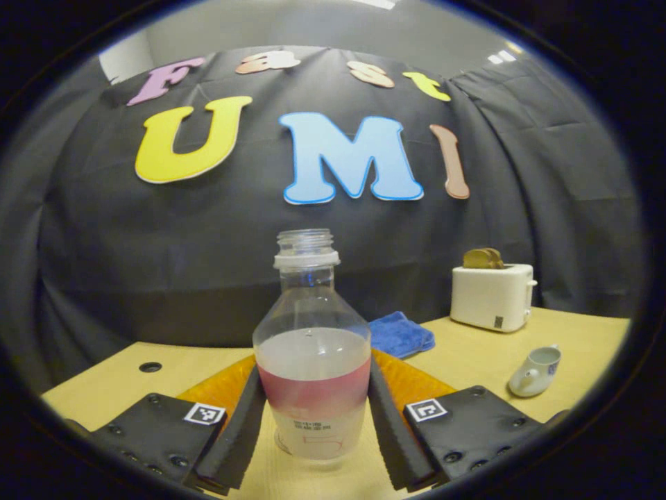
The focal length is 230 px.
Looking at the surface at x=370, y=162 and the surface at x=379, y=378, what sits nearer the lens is the surface at x=379, y=378.
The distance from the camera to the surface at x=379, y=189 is 50.3 cm.
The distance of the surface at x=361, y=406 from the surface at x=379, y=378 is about 2.8 cm.
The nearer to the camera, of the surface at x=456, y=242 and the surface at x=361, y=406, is the surface at x=361, y=406.
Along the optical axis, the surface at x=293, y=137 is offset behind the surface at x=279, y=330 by 38.3 cm.
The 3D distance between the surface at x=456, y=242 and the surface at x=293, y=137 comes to 53.0 cm.
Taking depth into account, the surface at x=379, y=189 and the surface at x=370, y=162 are 8.4 cm apart.
